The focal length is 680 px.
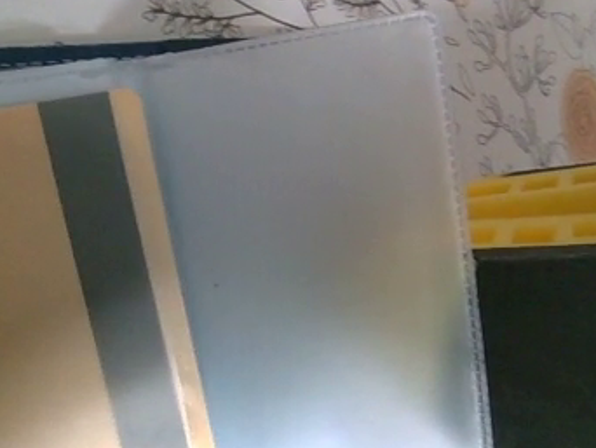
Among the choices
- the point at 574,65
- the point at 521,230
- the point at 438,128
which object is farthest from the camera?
the point at 574,65

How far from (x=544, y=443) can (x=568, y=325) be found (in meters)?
0.025

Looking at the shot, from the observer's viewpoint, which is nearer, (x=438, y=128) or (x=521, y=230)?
(x=438, y=128)

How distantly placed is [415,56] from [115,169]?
0.176ft

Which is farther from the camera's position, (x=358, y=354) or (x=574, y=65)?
(x=574, y=65)

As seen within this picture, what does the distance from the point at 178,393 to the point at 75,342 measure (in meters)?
0.024

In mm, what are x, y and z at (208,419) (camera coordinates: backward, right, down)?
(-132, -18, 38)

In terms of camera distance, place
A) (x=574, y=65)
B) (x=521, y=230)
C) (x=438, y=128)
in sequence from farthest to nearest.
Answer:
(x=574, y=65) → (x=521, y=230) → (x=438, y=128)

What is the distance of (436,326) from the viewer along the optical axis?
117 mm

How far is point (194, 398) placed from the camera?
12.8 cm

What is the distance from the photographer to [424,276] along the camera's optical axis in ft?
0.379

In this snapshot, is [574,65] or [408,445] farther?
[574,65]

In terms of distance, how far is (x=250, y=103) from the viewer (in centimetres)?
12.1

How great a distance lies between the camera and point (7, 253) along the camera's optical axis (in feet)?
0.338

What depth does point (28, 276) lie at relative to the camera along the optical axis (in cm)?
10.5

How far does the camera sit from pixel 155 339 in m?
0.122

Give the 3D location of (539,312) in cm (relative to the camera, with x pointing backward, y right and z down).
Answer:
(-12.2, 4.2, 1.6)

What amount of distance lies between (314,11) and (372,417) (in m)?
0.099

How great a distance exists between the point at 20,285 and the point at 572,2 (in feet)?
0.771

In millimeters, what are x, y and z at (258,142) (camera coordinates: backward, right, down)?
(-121, -7, -15)

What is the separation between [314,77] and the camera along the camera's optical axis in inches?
4.57

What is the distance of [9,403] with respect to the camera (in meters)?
0.104

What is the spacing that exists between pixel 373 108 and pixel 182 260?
4.6cm
